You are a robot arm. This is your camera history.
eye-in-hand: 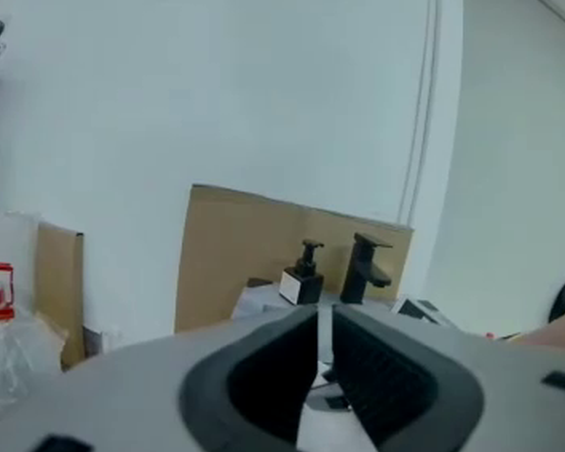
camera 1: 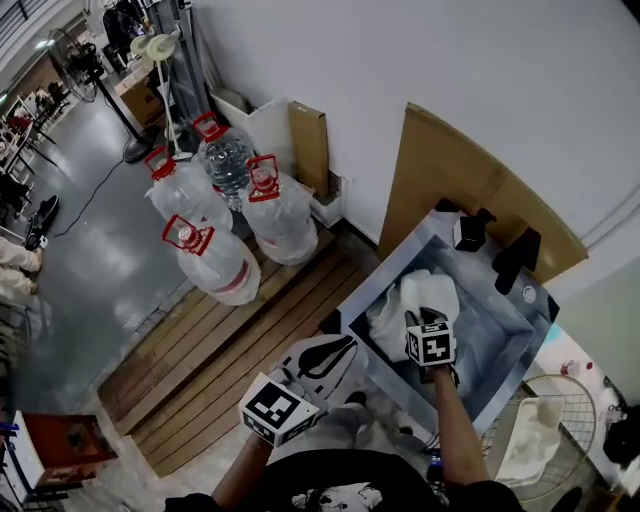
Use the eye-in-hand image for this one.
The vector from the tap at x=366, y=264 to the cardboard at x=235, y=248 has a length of 32.4 cm.
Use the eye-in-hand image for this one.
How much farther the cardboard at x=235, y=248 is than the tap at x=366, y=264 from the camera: 12.7 cm.
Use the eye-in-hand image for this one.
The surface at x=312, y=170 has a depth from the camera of 60.7 cm.
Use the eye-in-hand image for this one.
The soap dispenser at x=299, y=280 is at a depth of 49.1 cm.
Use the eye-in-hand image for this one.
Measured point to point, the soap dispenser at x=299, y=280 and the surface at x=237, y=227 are 22.0 cm apart.
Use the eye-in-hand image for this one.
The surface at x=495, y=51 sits 65.2 cm from the camera.
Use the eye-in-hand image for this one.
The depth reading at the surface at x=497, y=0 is 58.4 cm.
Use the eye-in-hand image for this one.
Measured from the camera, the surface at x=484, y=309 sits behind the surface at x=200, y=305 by 21.6 cm.
